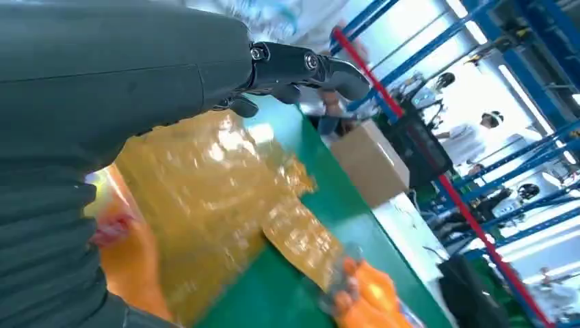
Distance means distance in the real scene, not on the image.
distance the spot at (172, 303) to the spot at (362, 187):
59.8 cm
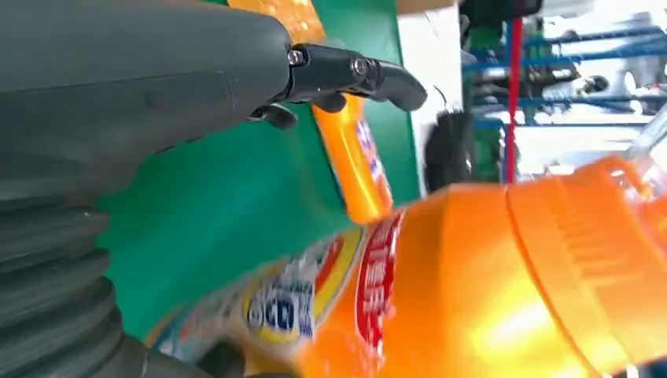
distance the spot at (327, 120) to the spot at (274, 254):
18.6 cm
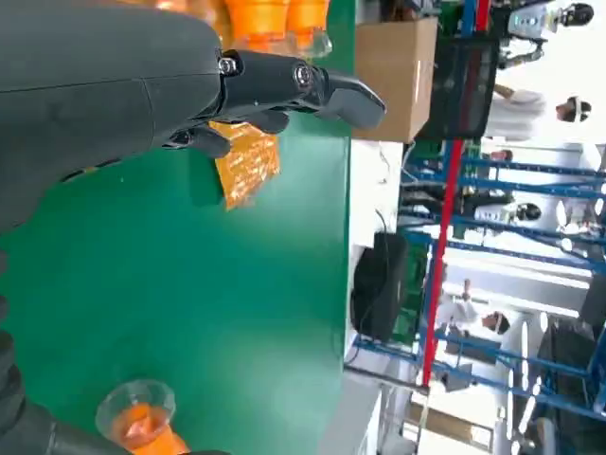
distance the spot at (104, 419) to the spot at (54, 403):
4.1 cm
